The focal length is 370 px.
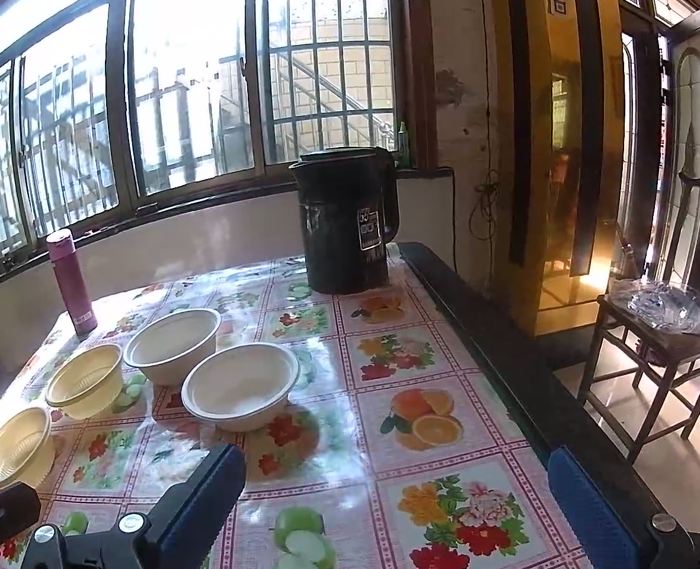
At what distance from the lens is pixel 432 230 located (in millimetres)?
1567

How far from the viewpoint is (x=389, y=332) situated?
502mm

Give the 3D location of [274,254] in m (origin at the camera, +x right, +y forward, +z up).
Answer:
(-0.313, 1.486, 0.127)

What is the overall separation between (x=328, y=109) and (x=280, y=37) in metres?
0.438

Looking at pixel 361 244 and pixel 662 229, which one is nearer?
pixel 361 244

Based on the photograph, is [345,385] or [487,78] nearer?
[345,385]

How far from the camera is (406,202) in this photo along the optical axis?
1.505m

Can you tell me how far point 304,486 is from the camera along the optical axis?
27.8 cm

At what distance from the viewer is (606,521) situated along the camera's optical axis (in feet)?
0.176

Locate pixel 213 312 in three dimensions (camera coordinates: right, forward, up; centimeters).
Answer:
(-19.6, 49.9, -3.5)

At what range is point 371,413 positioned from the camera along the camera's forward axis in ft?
1.168

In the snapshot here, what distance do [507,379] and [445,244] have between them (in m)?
1.291

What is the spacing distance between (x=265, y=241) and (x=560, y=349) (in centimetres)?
141.9

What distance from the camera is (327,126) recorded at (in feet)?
5.205

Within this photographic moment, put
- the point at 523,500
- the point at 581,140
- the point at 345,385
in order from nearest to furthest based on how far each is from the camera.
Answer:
the point at 523,500 < the point at 345,385 < the point at 581,140

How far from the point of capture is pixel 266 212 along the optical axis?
1419mm

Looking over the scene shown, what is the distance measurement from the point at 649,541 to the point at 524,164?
5.030ft

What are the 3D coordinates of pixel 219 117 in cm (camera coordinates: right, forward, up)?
(-58.0, 140.4, 74.0)

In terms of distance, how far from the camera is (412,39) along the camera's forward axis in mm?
1243

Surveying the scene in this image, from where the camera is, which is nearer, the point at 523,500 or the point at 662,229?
the point at 523,500

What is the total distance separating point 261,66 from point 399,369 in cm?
144.7

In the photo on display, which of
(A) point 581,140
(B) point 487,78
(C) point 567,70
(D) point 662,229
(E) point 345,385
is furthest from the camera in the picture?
(D) point 662,229

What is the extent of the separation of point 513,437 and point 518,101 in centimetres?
142.5
